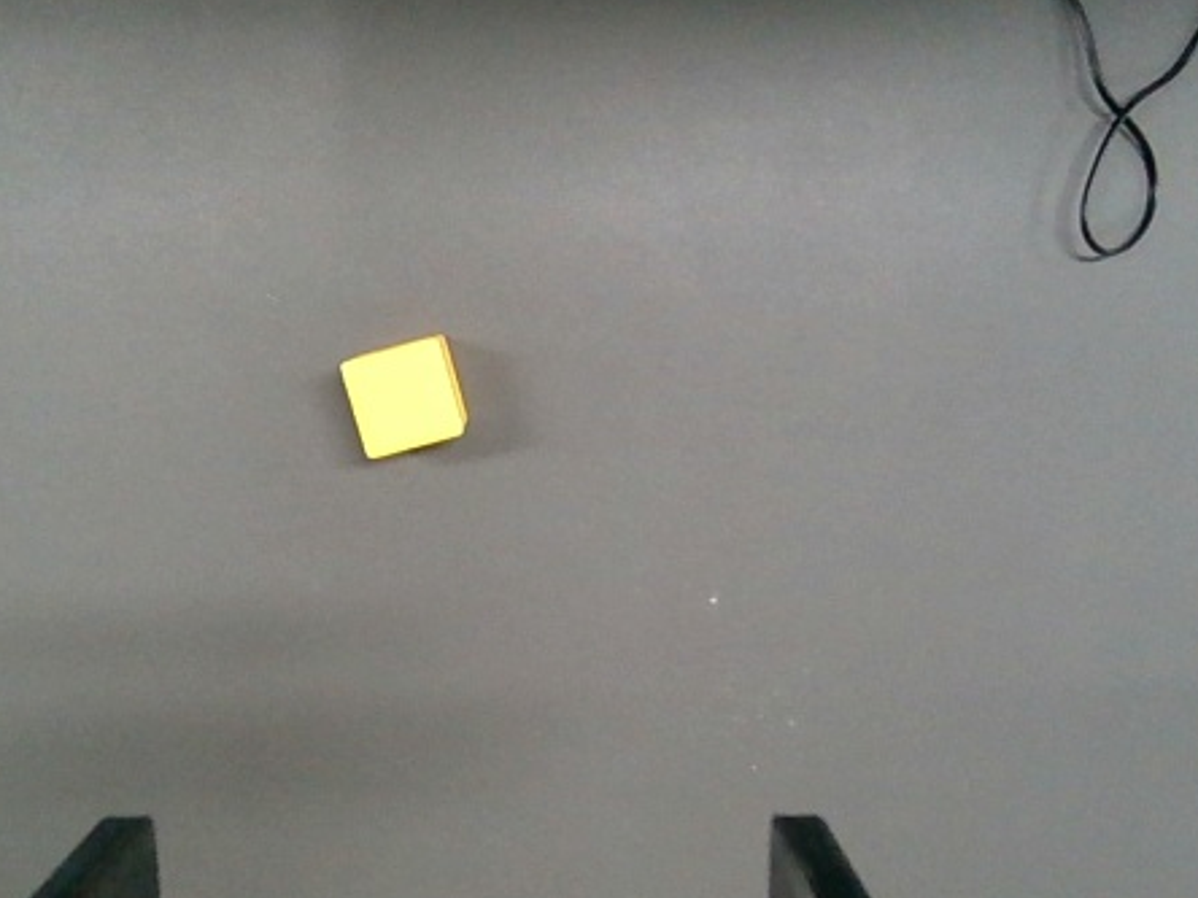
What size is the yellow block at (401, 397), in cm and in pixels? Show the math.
True span ~ 5.2 cm
Edge pixels: (354, 411), (456, 383)
Span in pixels = sqrt((456 - 354)**2 + (411 - 383)**2) = 106 px
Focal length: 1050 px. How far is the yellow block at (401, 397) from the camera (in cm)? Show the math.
Depth = focal length * true span / span in pixels = 1050 * 5.2 / 106 = 51.5 cm
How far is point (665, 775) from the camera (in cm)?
60.3
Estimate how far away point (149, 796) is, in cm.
60.4
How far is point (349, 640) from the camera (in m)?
0.589
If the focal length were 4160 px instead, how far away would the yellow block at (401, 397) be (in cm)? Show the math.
Depth = focal length * true span / span in pixels = 4160 * 5.2 / 106 = 204.1 cm
